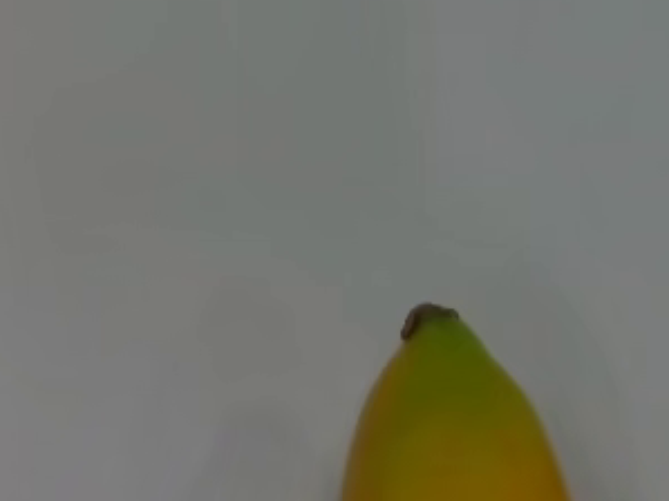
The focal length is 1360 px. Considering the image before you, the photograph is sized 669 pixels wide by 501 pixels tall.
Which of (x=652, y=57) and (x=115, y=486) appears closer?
(x=115, y=486)

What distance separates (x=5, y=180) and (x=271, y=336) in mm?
62

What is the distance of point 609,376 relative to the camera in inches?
9.85

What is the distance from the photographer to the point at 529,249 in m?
0.263

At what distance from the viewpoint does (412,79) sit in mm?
280

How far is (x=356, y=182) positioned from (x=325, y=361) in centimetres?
4.0

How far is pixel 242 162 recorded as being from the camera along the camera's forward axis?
268 mm

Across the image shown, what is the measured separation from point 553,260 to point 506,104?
3.6cm

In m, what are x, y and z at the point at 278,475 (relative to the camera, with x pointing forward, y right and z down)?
(0.236, -0.010, 0.039)

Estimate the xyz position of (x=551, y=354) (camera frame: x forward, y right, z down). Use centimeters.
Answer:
(25.1, 3.9, 1.9)

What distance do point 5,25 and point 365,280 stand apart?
93 millimetres

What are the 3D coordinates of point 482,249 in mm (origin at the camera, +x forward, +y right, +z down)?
(262, 28, 0)

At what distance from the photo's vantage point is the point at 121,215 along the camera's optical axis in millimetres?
260

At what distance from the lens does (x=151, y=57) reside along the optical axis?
27.8cm

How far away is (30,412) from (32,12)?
9.0cm

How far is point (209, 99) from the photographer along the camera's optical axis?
27.4 cm

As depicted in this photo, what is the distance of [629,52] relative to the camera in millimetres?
286

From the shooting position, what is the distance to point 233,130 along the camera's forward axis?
271mm

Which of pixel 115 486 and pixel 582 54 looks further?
pixel 582 54

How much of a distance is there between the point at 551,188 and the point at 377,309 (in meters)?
0.044
